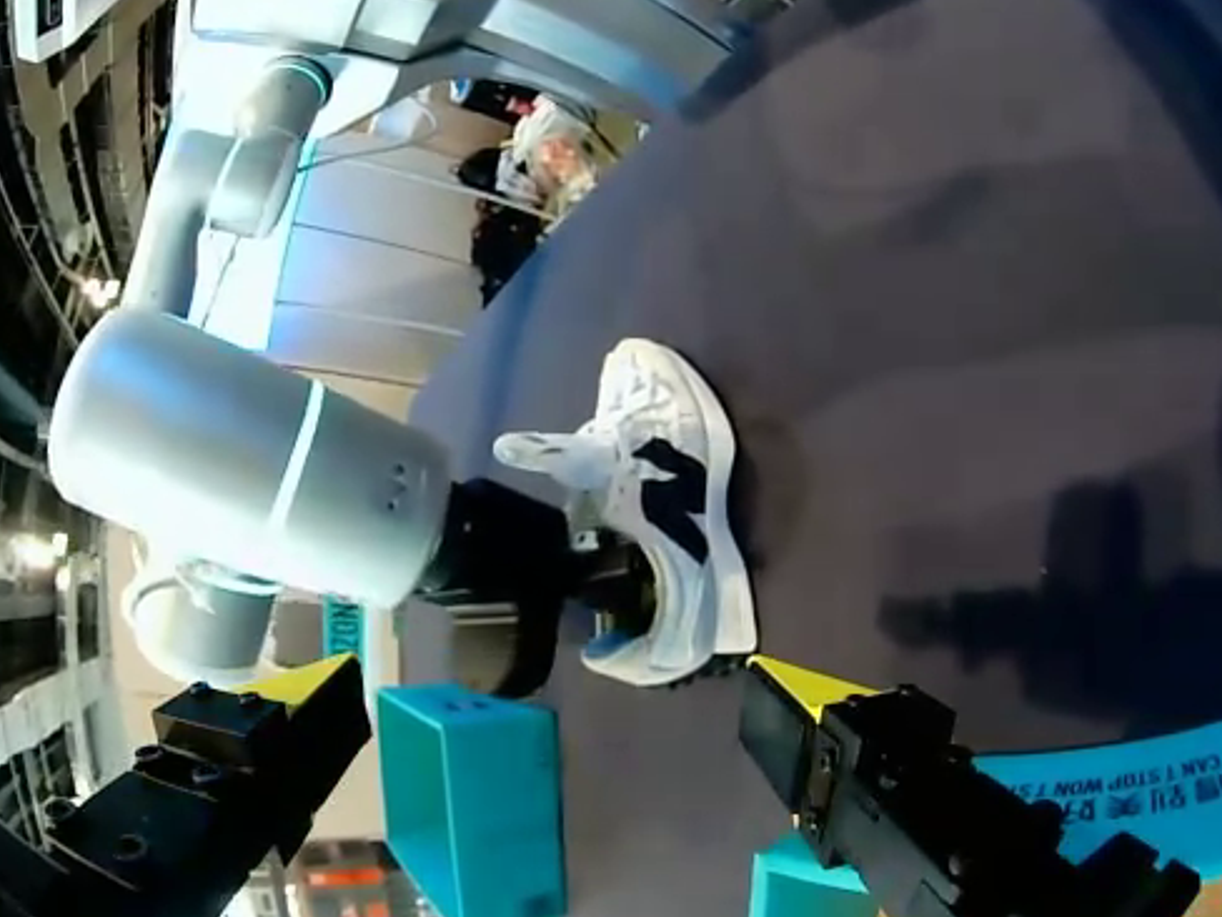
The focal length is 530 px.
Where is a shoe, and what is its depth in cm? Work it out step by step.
Position in the image: (644, 467)
Endpoints: (598, 406), (708, 659)
Size in the image = √((708 - 598)² + (659 - 406)²) = 276 px
Real size ≈ 20.2 cm
Distance from the camera = focal length × real size / size in the image = 530 × 20.2 / 276 = 38.8 cm
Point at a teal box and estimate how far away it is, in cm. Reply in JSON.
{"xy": [467, 755], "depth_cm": 50.9}
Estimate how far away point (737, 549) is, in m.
0.372
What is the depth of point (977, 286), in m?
0.230
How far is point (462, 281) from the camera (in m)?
2.739
